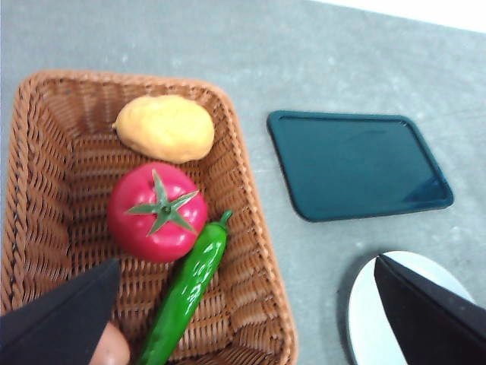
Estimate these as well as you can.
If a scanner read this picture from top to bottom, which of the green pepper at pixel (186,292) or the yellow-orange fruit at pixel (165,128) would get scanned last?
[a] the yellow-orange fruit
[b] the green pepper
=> [b]
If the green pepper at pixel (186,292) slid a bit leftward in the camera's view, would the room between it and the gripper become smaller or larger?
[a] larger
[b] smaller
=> [a]
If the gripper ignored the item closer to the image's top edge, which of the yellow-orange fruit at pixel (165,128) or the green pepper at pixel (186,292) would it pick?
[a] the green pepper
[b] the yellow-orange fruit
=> [a]
